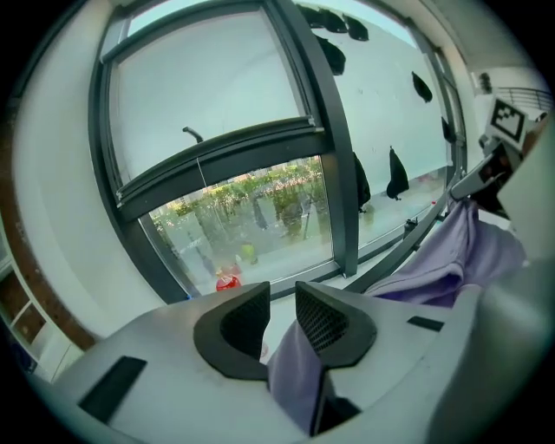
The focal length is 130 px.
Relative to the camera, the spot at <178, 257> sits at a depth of 21 inches.
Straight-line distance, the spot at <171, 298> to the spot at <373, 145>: 50 inches.
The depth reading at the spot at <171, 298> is 19 inches.
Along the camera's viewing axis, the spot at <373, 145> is 21 inches out.
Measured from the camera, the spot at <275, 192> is 20 inches away.
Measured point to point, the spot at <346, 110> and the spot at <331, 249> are 27 inches apart.
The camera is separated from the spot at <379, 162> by 22 inches.
